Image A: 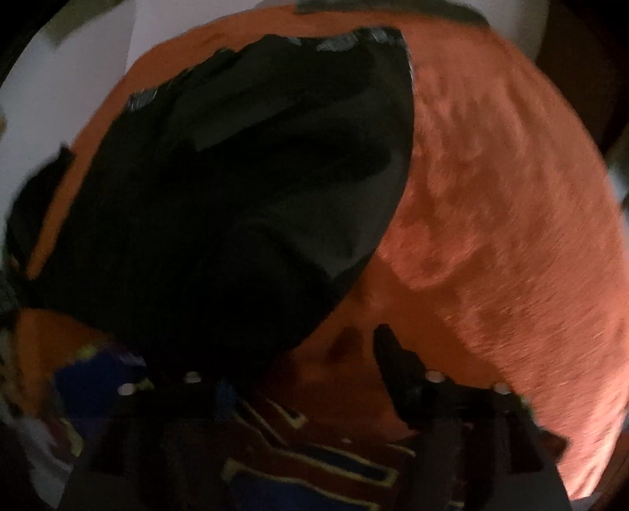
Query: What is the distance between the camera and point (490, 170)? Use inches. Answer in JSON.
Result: {"estimate_in": 7.8}
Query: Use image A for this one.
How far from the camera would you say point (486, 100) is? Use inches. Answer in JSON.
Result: {"estimate_in": 8.7}
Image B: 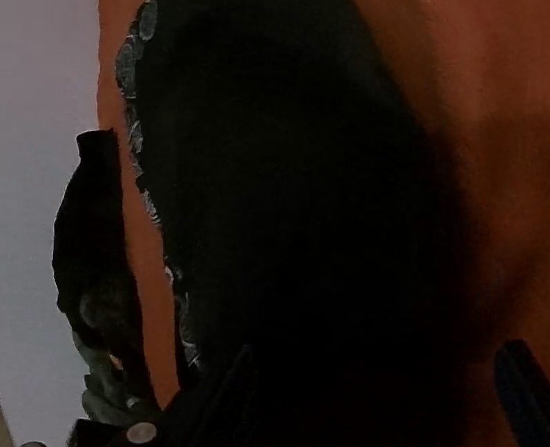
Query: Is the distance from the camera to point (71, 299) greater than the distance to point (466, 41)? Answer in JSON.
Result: {"estimate": true}
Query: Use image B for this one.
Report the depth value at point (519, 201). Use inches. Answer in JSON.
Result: {"estimate_in": 4.3}
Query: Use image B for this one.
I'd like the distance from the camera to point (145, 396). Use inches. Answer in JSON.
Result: {"estimate_in": 26.1}
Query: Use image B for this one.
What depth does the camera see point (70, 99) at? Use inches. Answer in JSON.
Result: {"estimate_in": 33.3}
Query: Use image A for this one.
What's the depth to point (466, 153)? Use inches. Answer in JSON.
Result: {"estimate_in": 8.3}
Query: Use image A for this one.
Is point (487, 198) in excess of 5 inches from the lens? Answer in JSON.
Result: {"estimate": true}
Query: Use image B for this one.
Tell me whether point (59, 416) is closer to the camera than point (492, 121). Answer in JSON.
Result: {"estimate": false}
